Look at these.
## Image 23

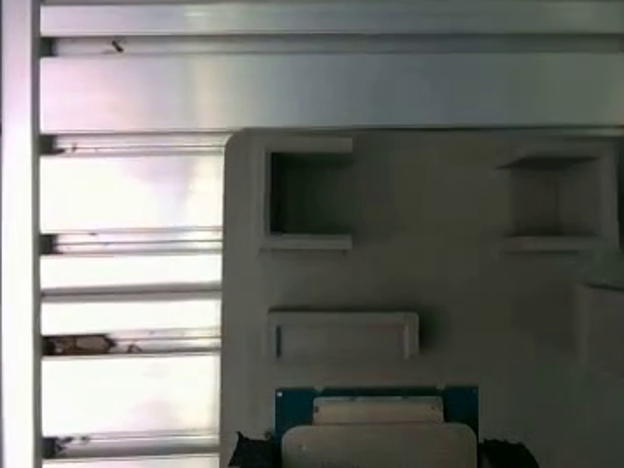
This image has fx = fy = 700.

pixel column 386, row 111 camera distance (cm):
28.1
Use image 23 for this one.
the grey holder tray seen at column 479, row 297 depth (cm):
27.6
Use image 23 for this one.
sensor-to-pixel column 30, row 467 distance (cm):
27.7
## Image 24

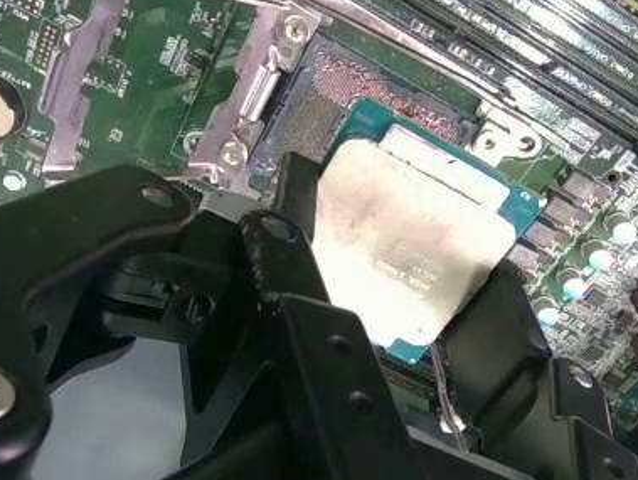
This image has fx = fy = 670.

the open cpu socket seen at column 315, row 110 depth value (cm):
21.5
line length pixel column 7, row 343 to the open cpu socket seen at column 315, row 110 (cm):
15.8
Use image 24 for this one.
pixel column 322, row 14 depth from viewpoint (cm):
20.2
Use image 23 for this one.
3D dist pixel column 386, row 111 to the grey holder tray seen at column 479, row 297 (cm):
8.4
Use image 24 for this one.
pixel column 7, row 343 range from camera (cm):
6.9
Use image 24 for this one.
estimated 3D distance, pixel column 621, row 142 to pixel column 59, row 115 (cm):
16.7
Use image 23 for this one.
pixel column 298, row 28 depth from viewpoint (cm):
28.3
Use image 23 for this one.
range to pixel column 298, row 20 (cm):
28.3
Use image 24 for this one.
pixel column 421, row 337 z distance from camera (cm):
15.4
